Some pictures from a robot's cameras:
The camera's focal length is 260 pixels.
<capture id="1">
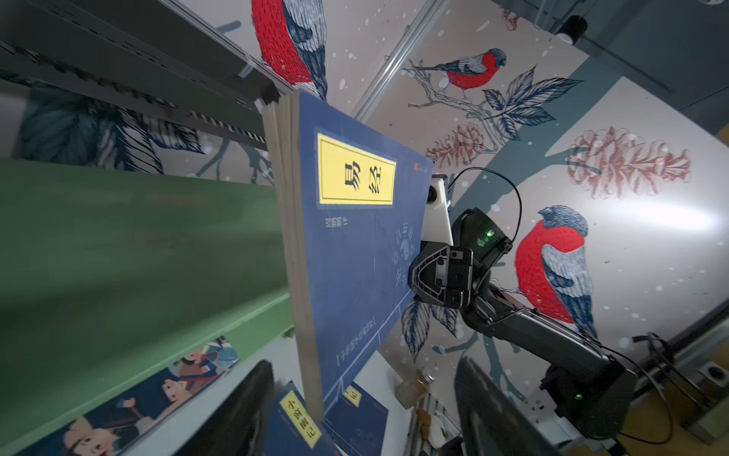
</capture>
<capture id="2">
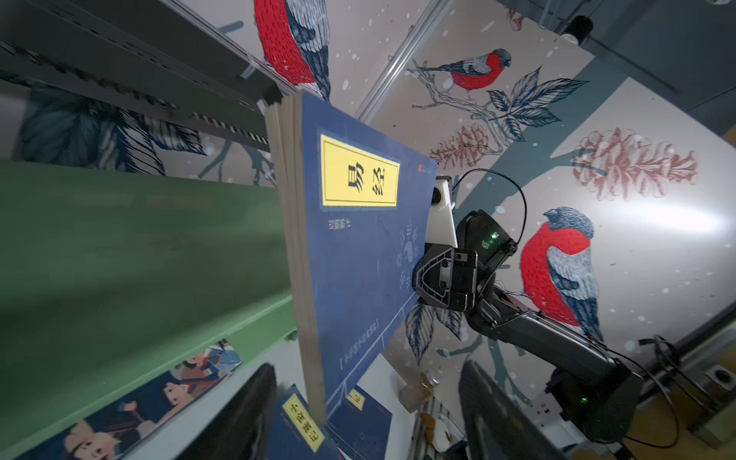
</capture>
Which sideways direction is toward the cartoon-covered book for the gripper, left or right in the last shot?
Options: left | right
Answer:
left
